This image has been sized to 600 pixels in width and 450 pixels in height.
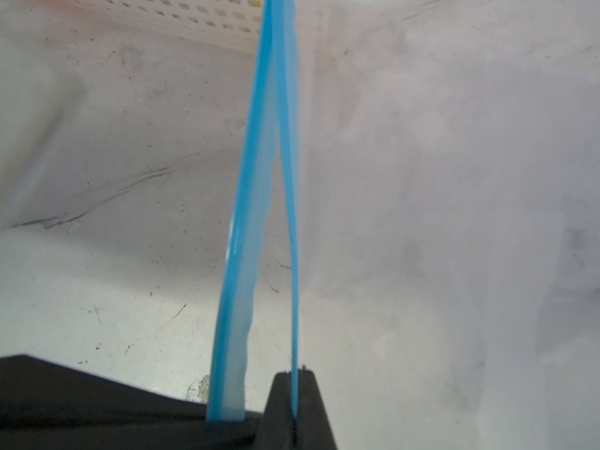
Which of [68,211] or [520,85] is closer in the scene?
[68,211]

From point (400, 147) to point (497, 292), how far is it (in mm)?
117

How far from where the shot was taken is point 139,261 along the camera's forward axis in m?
0.202

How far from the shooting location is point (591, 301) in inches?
8.38

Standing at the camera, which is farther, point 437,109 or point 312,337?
point 437,109

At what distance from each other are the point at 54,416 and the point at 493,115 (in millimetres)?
284

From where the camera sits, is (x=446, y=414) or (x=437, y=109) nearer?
(x=446, y=414)

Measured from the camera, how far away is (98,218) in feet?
0.670

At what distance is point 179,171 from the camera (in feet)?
0.689

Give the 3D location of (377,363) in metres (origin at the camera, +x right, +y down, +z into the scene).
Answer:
(0.052, 0.087, 0.202)

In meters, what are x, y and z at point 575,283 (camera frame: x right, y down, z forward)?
(0.194, 0.038, 0.214)

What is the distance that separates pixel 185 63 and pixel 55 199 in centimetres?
13.3

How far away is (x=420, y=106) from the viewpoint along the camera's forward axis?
0.223 m

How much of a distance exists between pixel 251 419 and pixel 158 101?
0.210 meters

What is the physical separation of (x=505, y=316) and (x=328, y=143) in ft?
0.552

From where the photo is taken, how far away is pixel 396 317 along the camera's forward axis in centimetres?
20.5

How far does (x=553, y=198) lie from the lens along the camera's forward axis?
22.0 centimetres

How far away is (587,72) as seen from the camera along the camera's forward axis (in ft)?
0.762

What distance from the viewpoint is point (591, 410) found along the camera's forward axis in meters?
0.205

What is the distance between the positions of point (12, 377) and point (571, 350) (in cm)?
29.5

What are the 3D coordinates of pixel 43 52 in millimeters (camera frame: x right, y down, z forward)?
(-196, -124, 215)
